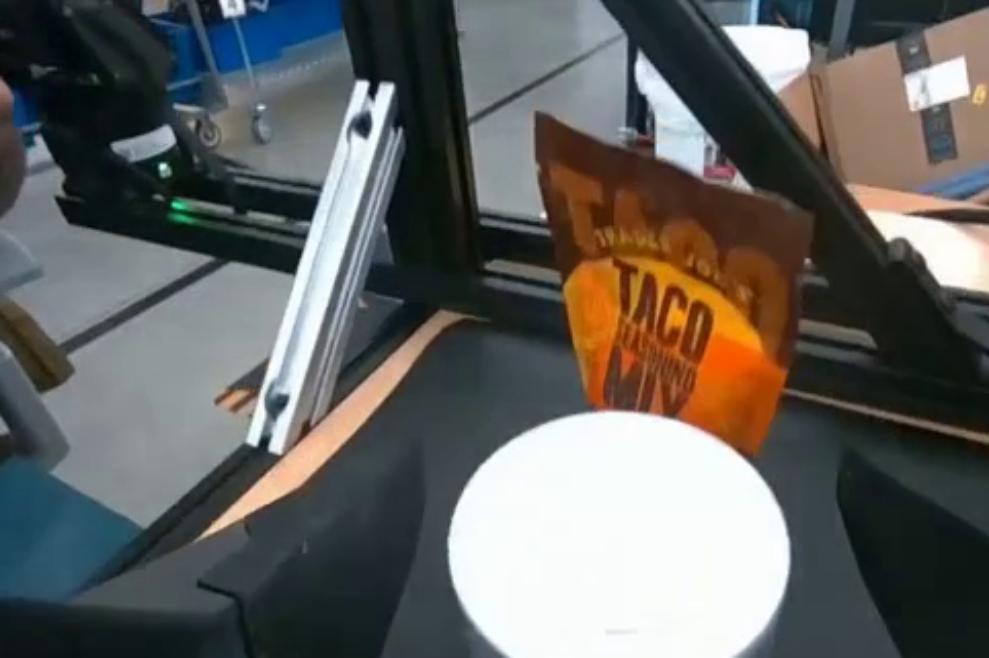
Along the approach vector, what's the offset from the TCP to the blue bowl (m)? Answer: Blue bowl not visible.
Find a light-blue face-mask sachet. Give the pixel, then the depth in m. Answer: Not in the image.
